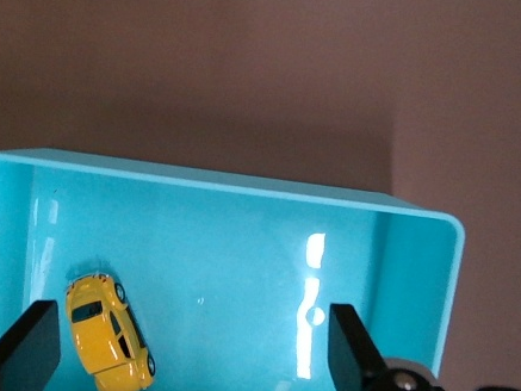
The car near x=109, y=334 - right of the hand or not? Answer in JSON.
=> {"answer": false}
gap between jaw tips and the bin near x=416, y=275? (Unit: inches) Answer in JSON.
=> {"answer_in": 8.6}
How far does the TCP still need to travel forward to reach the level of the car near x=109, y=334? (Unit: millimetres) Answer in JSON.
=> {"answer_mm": 186}
